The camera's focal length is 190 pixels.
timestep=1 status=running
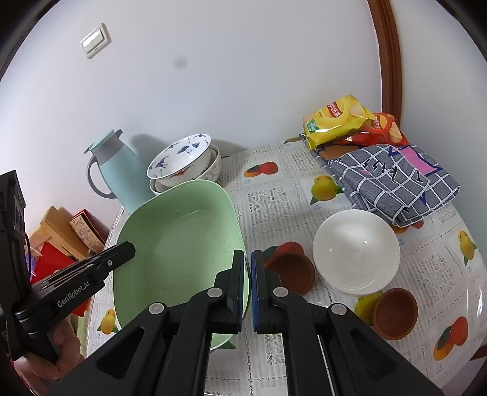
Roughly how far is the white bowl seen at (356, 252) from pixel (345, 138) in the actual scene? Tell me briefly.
Just about 295 millimetres.
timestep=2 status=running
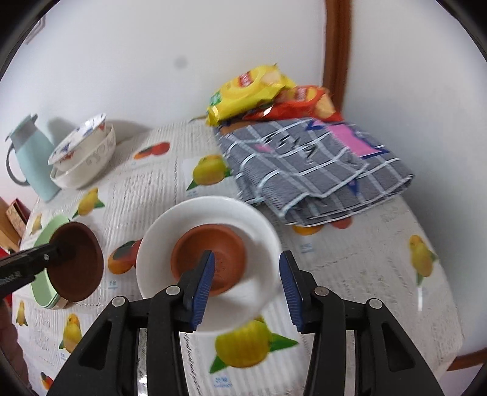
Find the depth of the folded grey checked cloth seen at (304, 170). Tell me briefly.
Estimated at 233 millimetres.
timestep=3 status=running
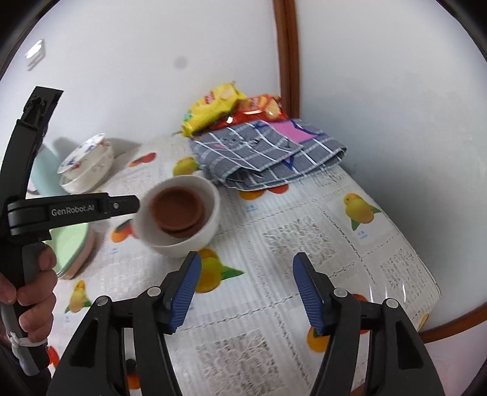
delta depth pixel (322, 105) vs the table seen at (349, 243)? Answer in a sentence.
That's about 247 millimetres.
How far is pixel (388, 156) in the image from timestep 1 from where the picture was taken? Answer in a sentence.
It's roughly 300 millimetres from the lens.
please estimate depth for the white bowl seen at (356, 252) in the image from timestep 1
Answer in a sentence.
It's 251 millimetres away.
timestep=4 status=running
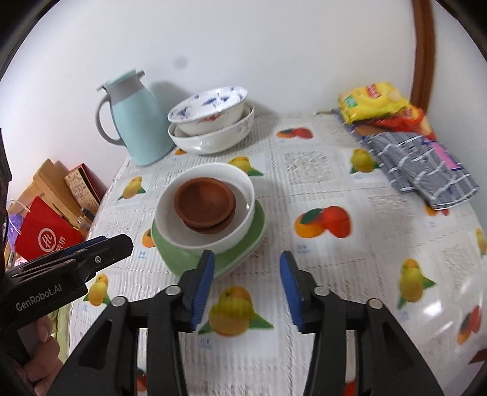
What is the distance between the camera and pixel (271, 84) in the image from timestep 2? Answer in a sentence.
I'd say 286 millimetres.
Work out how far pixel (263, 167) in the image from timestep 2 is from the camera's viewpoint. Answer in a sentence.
I'd say 204 millimetres.
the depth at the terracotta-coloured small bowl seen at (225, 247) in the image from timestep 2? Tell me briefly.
167 millimetres.
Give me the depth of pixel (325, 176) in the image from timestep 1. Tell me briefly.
About 368 millimetres from the camera.
